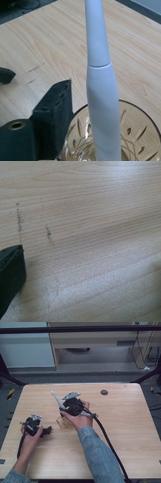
the point at column 52, row 21 distance to camera (meters)	0.39
est. distance the point at column 124, row 24 to the white toothbrush-like handle near column 101, row 89 (meters)	0.30
the white toothbrush-like handle near column 101, row 89 depth (meters)	0.12
depth reading for the point at column 37, row 115 (meters)	0.07
distance the point at column 135, row 113 to the point at column 52, row 21 (meters)	0.31
closest between the point at column 140, row 46 and the point at column 64, row 121	point at column 64, row 121
